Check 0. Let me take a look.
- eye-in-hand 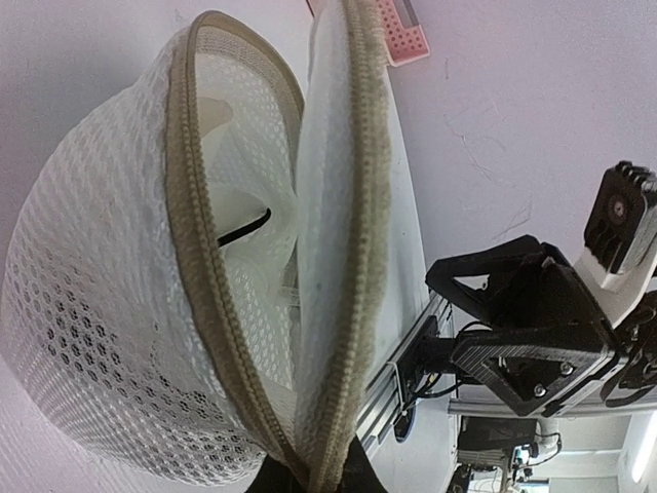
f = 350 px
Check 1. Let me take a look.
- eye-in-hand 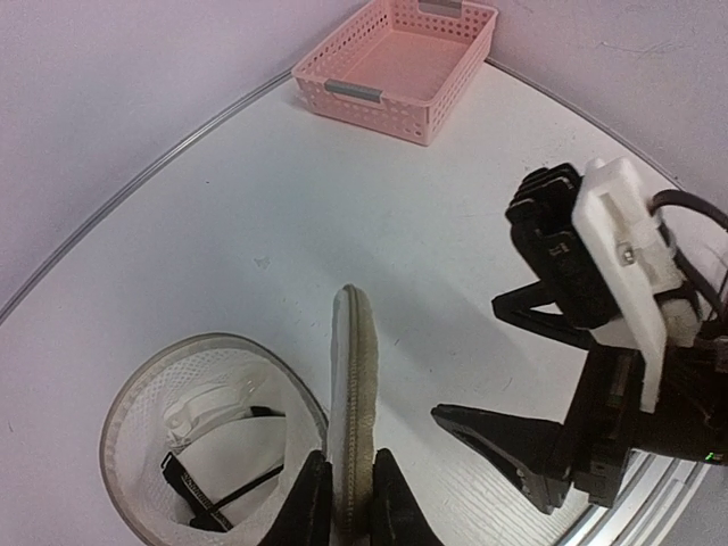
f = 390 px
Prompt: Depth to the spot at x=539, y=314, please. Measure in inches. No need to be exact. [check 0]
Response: 7

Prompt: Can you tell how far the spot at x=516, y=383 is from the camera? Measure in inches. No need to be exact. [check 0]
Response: 6

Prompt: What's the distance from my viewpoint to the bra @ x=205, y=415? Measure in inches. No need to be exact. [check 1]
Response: 11

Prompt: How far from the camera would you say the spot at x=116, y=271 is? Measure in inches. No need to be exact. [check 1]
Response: 19

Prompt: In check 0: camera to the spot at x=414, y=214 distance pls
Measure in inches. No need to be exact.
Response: 25

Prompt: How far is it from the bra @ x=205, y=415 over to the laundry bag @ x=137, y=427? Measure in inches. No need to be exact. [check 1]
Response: 2

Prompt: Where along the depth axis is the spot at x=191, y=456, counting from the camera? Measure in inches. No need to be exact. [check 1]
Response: 11

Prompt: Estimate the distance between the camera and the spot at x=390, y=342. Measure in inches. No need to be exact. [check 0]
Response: 20

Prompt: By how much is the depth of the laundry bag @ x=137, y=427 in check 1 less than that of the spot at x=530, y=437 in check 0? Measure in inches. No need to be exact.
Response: 48

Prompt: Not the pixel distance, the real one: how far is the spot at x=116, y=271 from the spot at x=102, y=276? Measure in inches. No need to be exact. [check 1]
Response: 1

